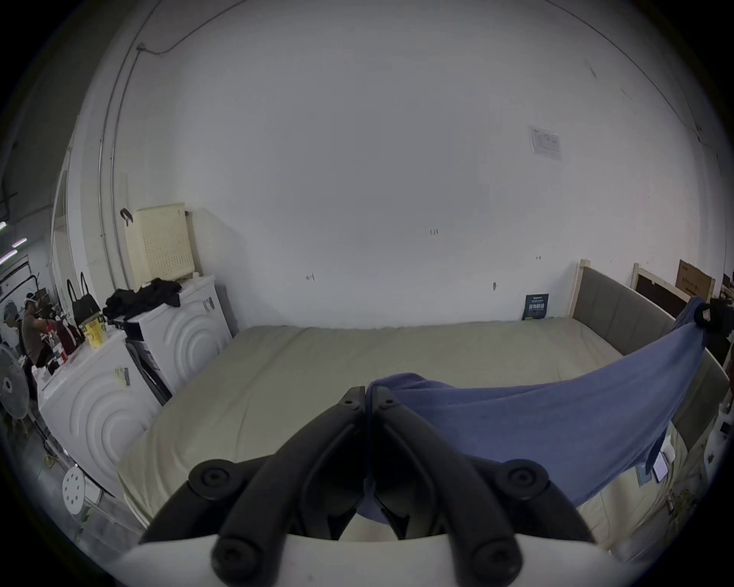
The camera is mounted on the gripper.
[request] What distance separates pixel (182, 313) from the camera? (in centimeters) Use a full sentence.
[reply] Relative to the camera, pixel (182, 313) sits at a depth of 83.2 cm.
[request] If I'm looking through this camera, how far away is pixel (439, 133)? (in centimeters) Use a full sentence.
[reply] Pixel (439, 133) appears at a camera distance of 78.7 cm.
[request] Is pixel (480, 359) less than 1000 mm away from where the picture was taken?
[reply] yep
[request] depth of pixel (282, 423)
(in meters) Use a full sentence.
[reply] Relative to the camera, pixel (282, 423) sits at a depth of 0.577 m.
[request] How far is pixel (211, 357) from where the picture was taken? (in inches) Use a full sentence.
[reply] Relative to the camera, pixel (211, 357) sits at a depth of 39.3 in.
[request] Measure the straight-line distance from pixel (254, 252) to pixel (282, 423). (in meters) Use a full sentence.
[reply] The vector from pixel (254, 252) to pixel (282, 423) has a length of 0.926 m.
